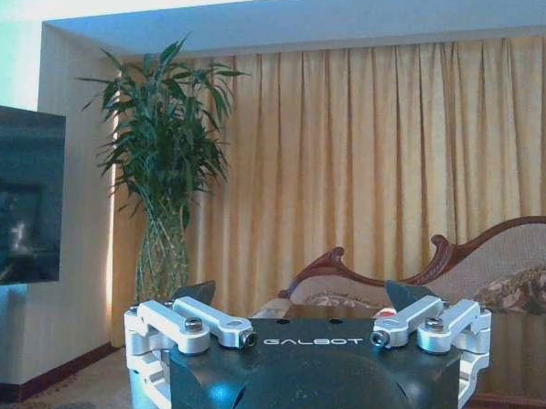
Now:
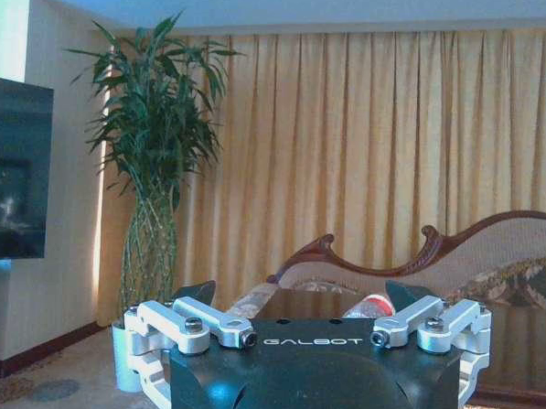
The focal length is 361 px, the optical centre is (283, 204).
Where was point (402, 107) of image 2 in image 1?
[406, 118]
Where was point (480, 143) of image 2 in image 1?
[486, 150]
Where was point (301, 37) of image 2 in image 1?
[303, 55]
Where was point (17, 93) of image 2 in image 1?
[31, 122]
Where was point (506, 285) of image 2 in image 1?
[520, 292]
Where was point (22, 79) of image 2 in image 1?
[35, 108]
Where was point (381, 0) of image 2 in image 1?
[380, 16]
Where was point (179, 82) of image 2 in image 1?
[186, 104]
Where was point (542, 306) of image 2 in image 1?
out of view
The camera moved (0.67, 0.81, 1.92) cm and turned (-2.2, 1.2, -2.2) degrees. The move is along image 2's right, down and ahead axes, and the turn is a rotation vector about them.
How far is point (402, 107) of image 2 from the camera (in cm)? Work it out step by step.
Match in image 1: (406, 118)
Lens distortion: small
Without the rotation = (406, 118) rotated by (2.2, -1.2, 2.2) degrees = (402, 109)
Disparity in y = 109 - 107 = 2 px, too small to triangulate
Depth ~ 254.3 cm
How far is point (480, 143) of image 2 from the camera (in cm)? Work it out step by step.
Match in image 1: (486, 150)
Lens distortion: small
Without the rotation = (486, 150) rotated by (2.2, -1.2, 2.2) degrees = (480, 144)
Disparity in y = 144 - 143 = 1 px, too small to triangulate
Depth ~ 251.9 cm
